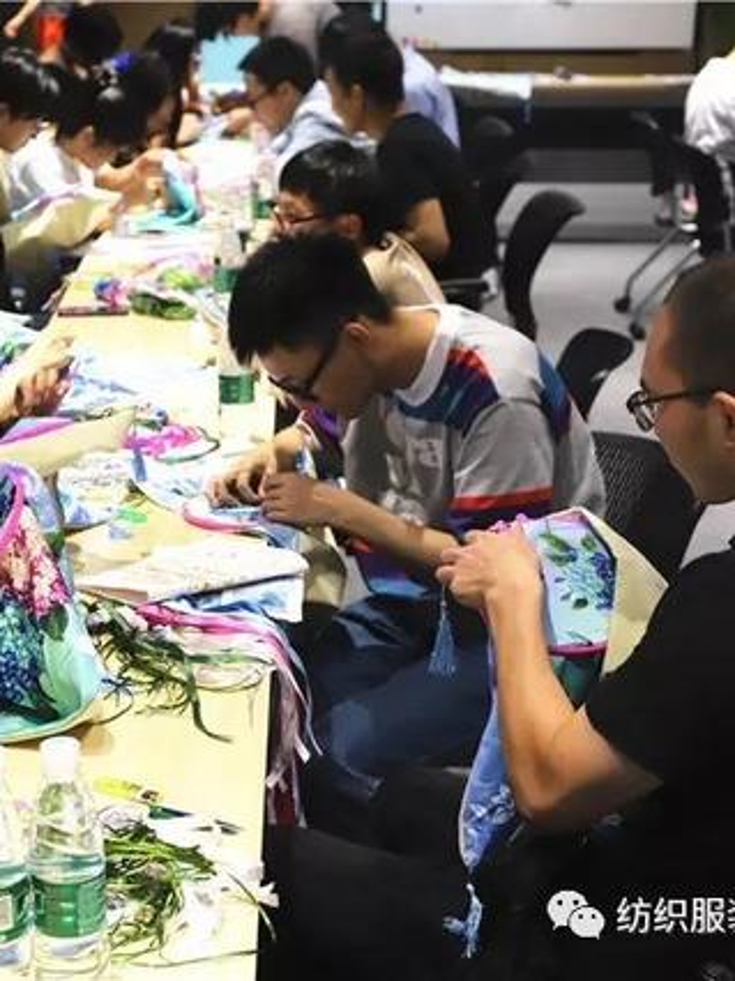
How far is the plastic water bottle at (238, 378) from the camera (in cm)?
339.5
